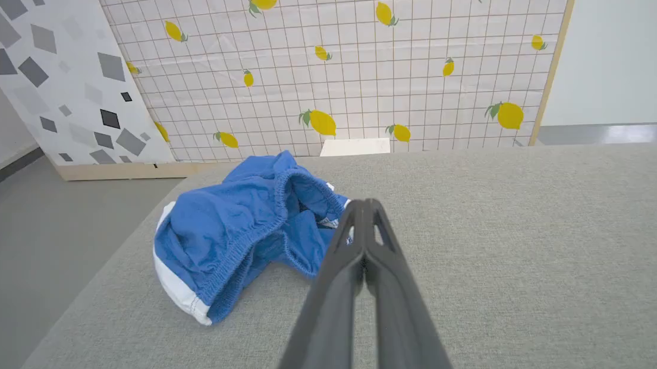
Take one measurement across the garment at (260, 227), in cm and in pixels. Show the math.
Physical span: about 16.1 cm
Opposite edges: (161, 282), (332, 189)
Span in the image = sqrt((332 - 161)^2 + (282 - 189)^2) = 195 px
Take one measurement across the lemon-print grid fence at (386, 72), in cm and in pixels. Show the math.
Physical span: about 122.6 cm
Opposite edges: (137, 72), (547, 72)
Span in the image = 547 - 137 = 410 px
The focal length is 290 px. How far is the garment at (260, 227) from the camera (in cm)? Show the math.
Distance from the camera = focal length * physical span / span in the image = 290 * 16.1 / 195 = 23.9 cm
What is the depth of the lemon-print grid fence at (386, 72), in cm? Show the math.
Distance from the camera = focal length * physical span / span in the image = 290 * 122.6 / 410 = 86.7 cm
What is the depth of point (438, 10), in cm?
75.1
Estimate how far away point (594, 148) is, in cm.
42.8
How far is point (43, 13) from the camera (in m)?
0.802
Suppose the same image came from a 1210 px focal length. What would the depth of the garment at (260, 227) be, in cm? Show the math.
Distance from the camera = focal length * physical span / span in the image = 1210 * 16.1 / 195 = 99.9 cm
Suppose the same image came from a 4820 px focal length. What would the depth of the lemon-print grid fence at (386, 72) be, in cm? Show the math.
Distance from the camera = focal length * physical span / span in the image = 4820 * 122.6 / 410 = 1441.3 cm
